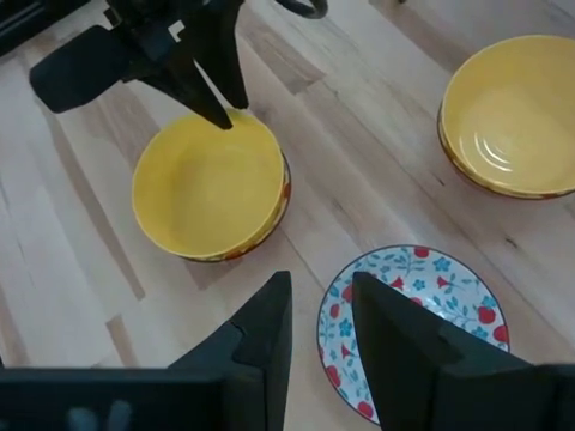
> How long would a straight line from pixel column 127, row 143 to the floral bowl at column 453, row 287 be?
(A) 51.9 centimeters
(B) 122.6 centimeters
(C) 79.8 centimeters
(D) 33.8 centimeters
D
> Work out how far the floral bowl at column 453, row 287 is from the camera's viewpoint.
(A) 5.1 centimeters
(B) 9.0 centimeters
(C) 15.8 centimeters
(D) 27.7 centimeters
D
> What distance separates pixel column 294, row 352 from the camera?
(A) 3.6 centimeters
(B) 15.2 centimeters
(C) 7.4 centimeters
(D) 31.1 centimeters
D
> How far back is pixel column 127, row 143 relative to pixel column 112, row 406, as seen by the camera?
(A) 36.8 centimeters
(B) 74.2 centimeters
A
